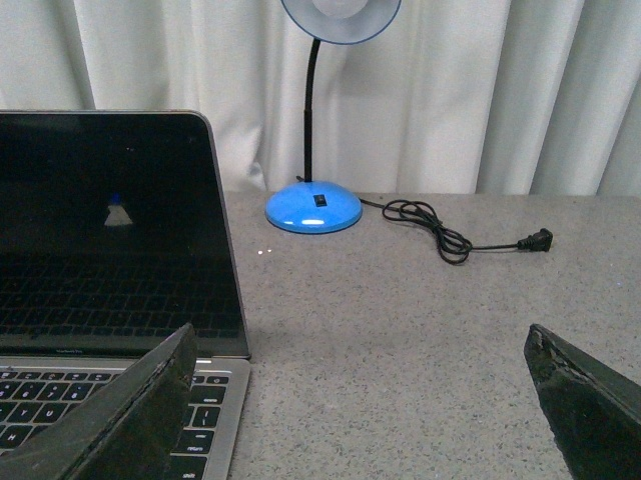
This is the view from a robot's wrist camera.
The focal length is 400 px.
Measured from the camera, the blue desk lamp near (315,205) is 559mm away.
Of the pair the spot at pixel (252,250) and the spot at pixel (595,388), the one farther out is the spot at pixel (252,250).
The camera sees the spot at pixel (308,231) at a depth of 539mm.
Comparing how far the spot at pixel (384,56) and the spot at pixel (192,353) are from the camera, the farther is the spot at pixel (384,56).
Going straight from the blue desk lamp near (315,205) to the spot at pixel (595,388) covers 493mm.
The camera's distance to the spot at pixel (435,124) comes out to 605mm.
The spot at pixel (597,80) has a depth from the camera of 577mm.
